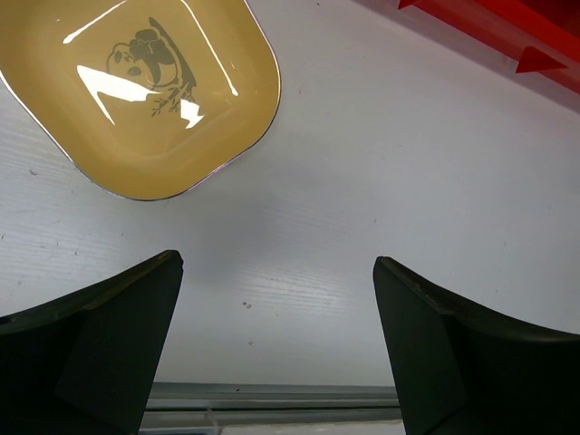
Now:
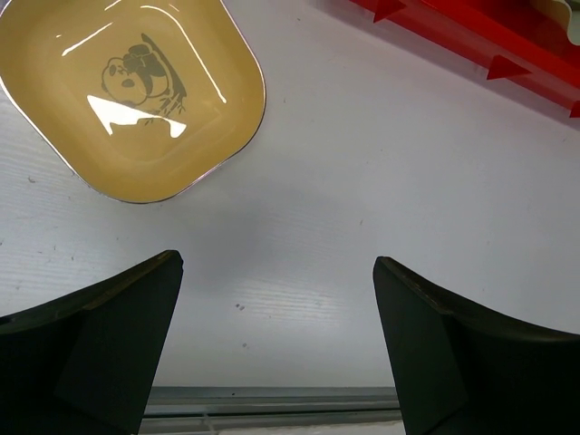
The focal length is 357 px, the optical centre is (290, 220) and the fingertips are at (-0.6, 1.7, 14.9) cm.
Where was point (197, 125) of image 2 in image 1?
[206, 119]
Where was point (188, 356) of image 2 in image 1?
[192, 352]
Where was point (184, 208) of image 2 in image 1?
[191, 204]
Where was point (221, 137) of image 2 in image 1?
[232, 131]
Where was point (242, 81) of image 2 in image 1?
[255, 72]
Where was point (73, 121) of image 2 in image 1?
[76, 112]
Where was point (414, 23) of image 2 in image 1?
[441, 9]
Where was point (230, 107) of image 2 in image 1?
[242, 100]
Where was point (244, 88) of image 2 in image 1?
[257, 80]
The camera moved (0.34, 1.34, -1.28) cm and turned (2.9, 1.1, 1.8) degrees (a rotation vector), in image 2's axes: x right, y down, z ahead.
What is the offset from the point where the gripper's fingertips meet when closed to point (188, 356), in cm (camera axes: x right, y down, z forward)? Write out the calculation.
Match in image 1: (192, 352)
Lens distortion: small
With the camera's turn undone = (192, 352) rotated by (-2.9, -1.1, -1.8) degrees = (187, 377)
Shift in y = 377 − 356 = 21 px
Pixels from centre = 377 − 220 = 157 px
Depth = (focal length × move down − pixels from centre × move ahead) ÷ shift = (357 × 1.34 − 157 × (-1.28)) ÷ 21 = (478.38 − (-200.96)) ÷ 21 = 679.34 ÷ 21 = 32.3 cm
Right of the camera = (x − centre x) × depth ÷ focal length = (188 − 290) × 32.3 ÷ 357 = -9.2 cm
Down from the camera = (y − centre y) × depth ÷ focal length = (356 − 220) × 32.3 ÷ 357 = 12.3 cm
From the fingertips = (right, down, depth) − fingertips = (-9.2, 12.3, 32.3) − (-0.6, 1.7, 14.9) = (-8.6, 10.6, 17.4) cm
Would closing now pinch that exact spot? no
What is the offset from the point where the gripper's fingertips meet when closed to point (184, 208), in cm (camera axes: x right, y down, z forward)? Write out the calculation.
Match in image 1: (191, 204)
Lens distortion: small
With the camera's turn undone = (191, 204) rotated by (-2.9, -1.1, -1.8) degrees = (183, 225)
Shift in y = 225 − 208 = 17 px
Pixels from centre = 225 − 220 = 5 px
Depth = (focal length × move down − pixels from centre × move ahead) ÷ shift = (357 × 1.34 − 5 × (-1.28)) ÷ 17 = (478.38 − (-6.4)) ÷ 17 = 484.78 ÷ 17 = 28.5 cm
Right of the camera = (x − centre x) × depth ÷ focal length = (184 − 290) × 28.5 ÷ 357 = -8.5 cm
Down from the camera = (y − centre y) × depth ÷ focal length = (208 − 220) × 28.5 ÷ 357 = -1.0 cm
From the fingertips = (right, down, depth) − fingertips = (-8.5, -1.0, 28.5) − (-0.6, 1.7, 14.9) = (-7.9, -2.7, 13.6) cm
Would closing now pinch that exact spot? no
